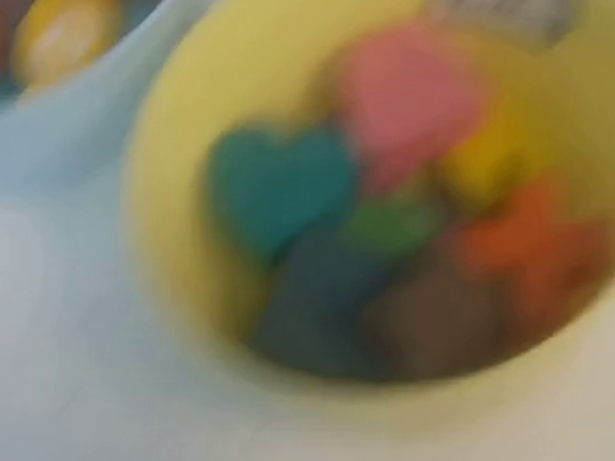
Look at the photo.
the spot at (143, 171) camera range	274 mm
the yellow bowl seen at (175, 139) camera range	281 mm
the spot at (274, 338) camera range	252 mm
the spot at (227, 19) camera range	280 mm
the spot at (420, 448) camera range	256 mm
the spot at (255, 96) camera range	290 mm
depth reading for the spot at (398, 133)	272 mm
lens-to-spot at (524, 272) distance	252 mm
